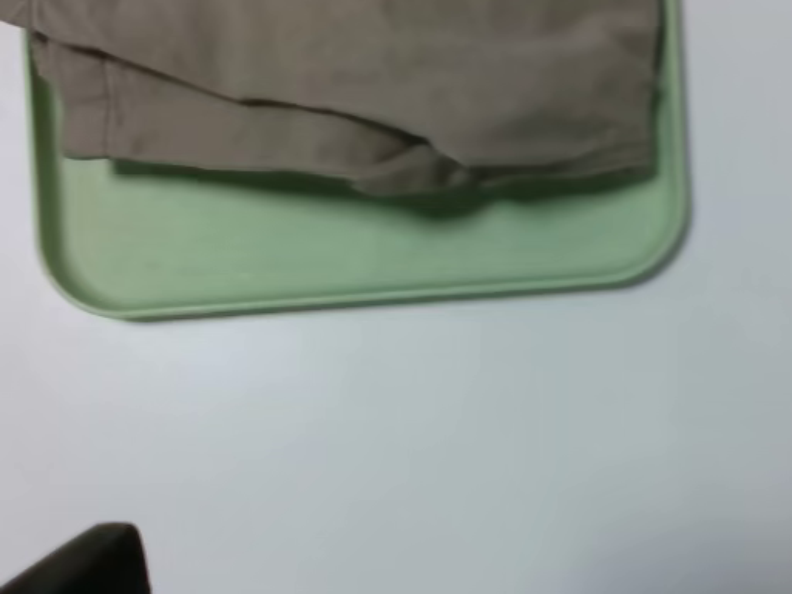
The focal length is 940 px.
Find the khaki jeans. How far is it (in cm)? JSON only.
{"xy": [354, 71], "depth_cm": 36.2}
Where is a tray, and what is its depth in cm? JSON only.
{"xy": [354, 263], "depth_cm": 38.8}
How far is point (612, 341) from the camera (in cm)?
38.7
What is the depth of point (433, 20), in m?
0.361
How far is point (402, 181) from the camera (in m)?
0.363
